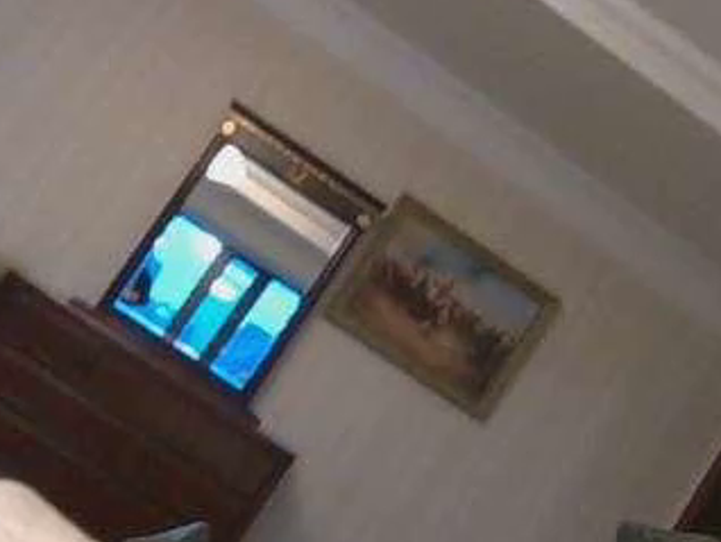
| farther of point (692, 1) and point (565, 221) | point (565, 221) |
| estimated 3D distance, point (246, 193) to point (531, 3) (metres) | 1.33 |
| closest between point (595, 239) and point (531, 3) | point (531, 3) |
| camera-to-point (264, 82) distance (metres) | 3.67 |
